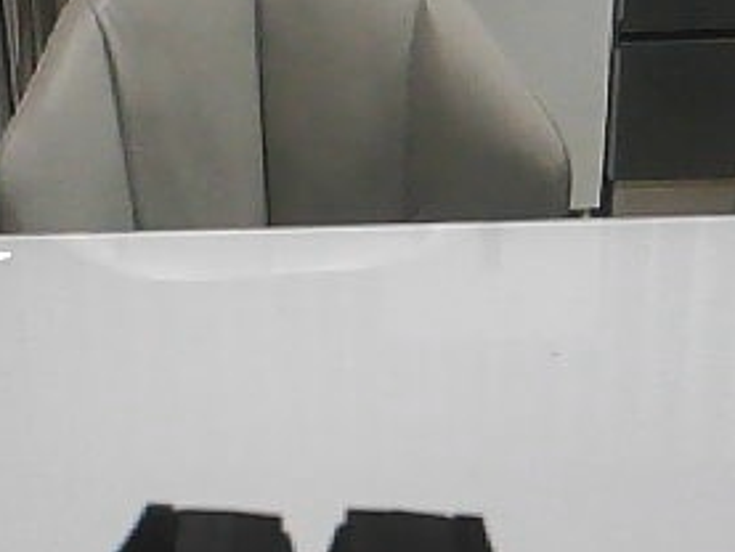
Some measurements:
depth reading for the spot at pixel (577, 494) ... 54.0 centimeters.
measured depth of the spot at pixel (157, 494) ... 54.4 centimeters.
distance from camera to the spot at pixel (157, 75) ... 113.6 centimeters.
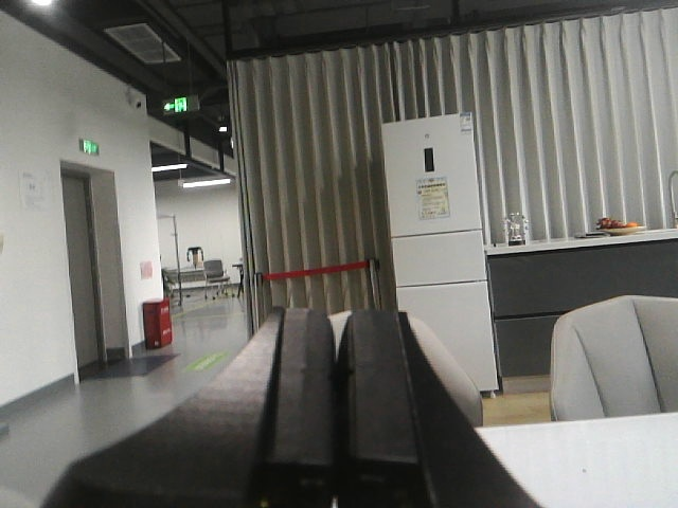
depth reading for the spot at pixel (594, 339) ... 108.2 centimeters.
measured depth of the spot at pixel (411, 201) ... 329.3 centimeters.
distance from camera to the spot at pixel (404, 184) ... 329.7 centimeters.
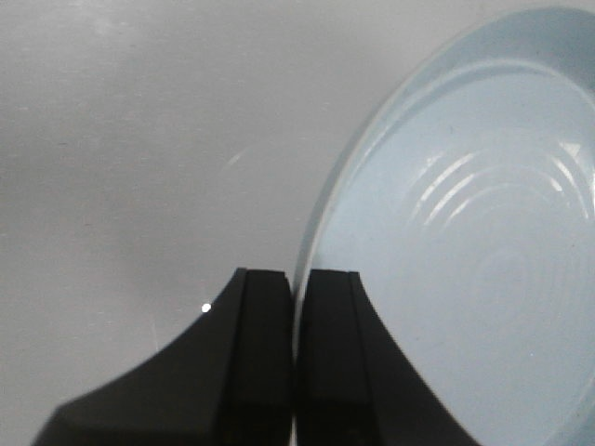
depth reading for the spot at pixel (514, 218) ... 15.9 centimeters.
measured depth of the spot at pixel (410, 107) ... 13.6 centimeters.
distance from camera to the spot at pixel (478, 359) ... 16.2 centimeters.
